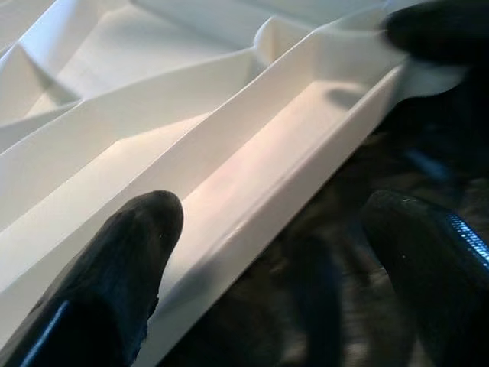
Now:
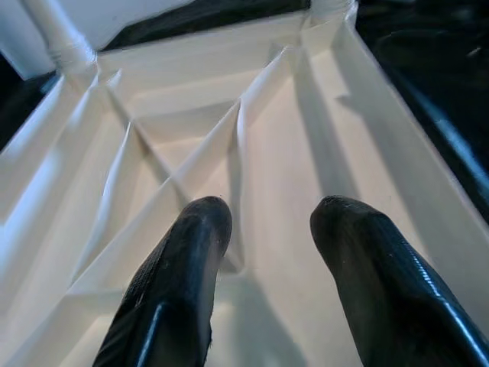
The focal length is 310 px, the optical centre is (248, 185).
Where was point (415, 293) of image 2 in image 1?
on the gripper
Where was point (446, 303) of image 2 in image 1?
on the gripper
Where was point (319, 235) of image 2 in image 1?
on the gripper
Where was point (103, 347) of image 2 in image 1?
on the gripper
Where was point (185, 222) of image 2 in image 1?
on the gripper
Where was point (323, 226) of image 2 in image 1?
on the gripper
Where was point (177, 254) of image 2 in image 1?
on the gripper
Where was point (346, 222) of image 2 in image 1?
on the gripper
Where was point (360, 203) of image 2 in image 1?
on the gripper
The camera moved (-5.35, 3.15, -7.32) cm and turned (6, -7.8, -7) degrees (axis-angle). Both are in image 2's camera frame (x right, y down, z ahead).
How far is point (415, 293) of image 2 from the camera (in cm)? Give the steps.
In image 1: it moves with the camera, so can't triangulate
Depth by eye ≈ 5.7 cm
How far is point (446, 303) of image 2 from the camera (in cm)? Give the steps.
In image 1: it moves with the camera, so can't triangulate
Depth by eye ≈ 5.7 cm
